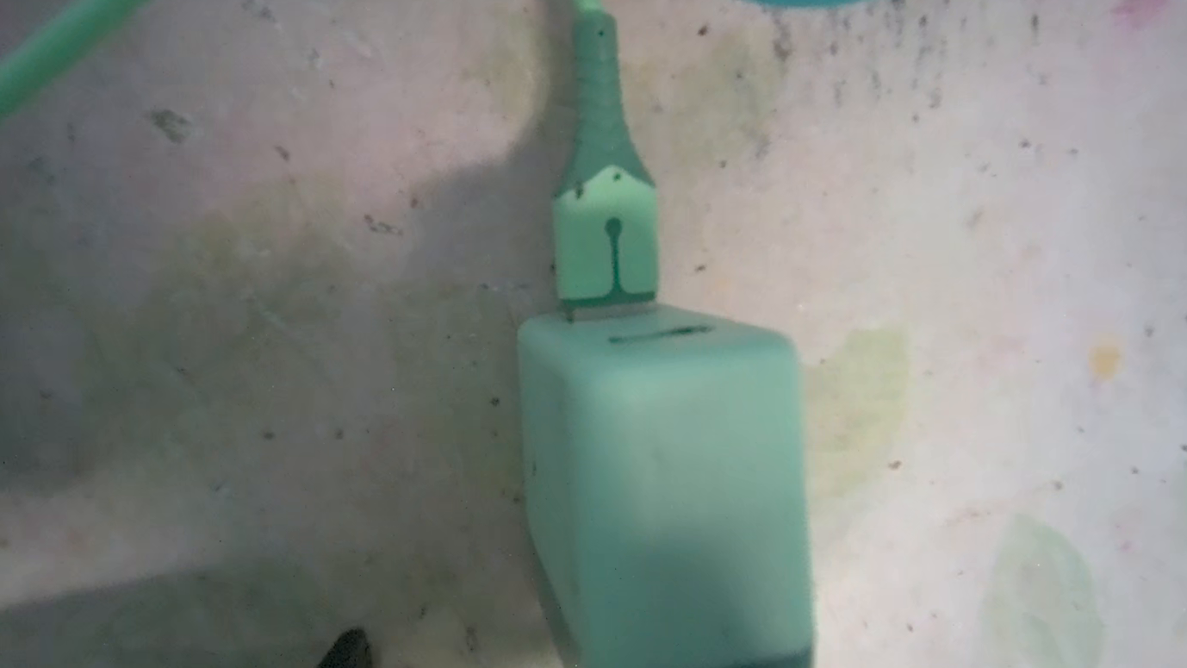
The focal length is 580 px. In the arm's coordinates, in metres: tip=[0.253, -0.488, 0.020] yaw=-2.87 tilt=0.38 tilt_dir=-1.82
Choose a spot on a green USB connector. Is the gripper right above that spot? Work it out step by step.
Green USB connector: pixel (607, 190)
Where the gripper would land: (500, 626)
Gap right in the picture ≈ 0.013 m
Gap up in the picture ≈ 0.069 m
Picture right, in the arm's axes = (cos(yaw), sin(yaw)) = (cos(-2.87), sin(-2.87)) = (-0.963, -0.268)
Picture up, in the arm's axes = (-sin(yaw), cos(yaw)) = (0.268, -0.963)
Move = gap right · picture right + gap up · picture up = 0.013 · (-0.963, -0.268) + 0.069 · (0.268, -0.963) = (0.006, -0.070) m
Goal = tip + move = (0.253, -0.488) + (0.006, -0.070) = (0.259, -0.558) m
Distance to move = √(0.006² + (-0.070)²) = 0.070 m
Lined up (within 0.02 m)? 0.070 ≥ 0.02, so no
